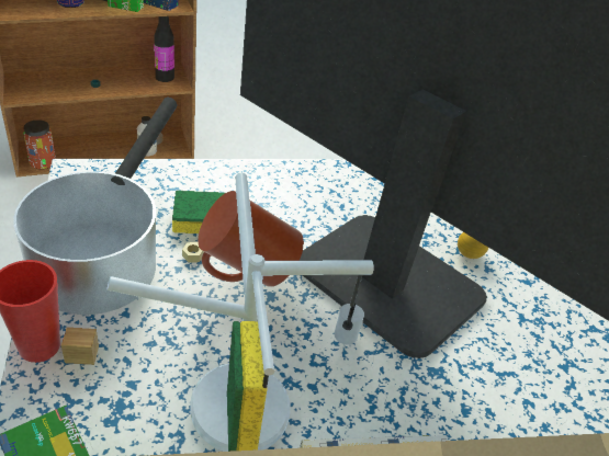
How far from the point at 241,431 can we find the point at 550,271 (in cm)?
37.1

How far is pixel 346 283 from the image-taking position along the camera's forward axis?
83.1cm

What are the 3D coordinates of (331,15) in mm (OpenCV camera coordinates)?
(31, -244, 727)

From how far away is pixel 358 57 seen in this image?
727 millimetres

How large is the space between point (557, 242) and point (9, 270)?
57.2 centimetres

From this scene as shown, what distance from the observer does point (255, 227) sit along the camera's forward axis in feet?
2.28

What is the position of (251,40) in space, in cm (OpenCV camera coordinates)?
(-7.1, -25.2, 83.5)

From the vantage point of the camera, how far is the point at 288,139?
2238mm

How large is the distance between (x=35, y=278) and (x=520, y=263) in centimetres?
53.0

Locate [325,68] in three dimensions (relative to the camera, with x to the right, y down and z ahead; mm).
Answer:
(25, -194, 768)

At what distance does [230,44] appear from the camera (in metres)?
2.75

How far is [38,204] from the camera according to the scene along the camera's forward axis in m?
0.78

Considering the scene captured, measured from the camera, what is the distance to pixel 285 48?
0.80 meters

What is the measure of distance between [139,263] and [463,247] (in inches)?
17.59

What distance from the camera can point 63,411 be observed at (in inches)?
22.07

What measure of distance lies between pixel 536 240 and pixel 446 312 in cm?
18.2

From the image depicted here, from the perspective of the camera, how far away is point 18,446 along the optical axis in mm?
529
